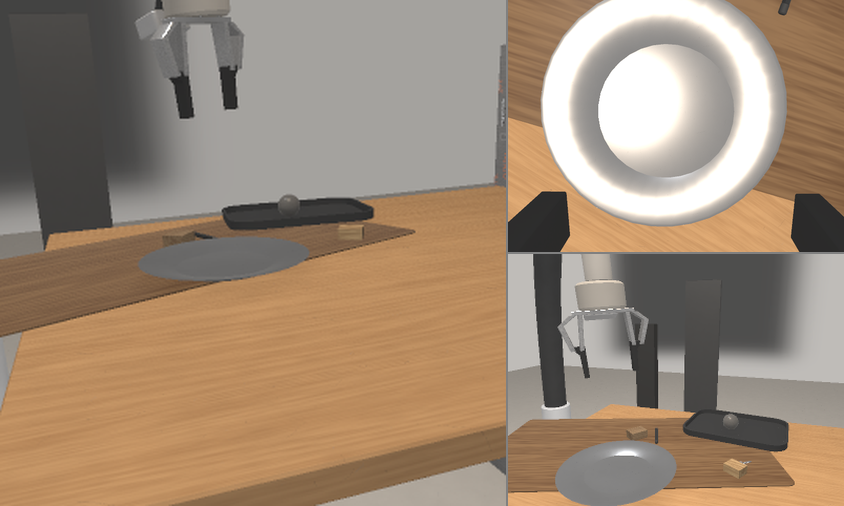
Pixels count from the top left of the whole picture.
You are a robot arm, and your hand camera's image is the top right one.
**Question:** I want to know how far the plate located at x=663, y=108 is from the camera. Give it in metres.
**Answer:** about 0.304m

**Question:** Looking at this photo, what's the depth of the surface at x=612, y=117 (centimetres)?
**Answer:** about 30.2cm

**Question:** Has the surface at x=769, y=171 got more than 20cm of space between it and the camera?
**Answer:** yes

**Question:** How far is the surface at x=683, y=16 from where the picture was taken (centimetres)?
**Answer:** about 27.8cm

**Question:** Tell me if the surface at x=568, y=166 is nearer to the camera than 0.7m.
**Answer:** yes

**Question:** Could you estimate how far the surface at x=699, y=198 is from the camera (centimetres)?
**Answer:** about 32.0cm

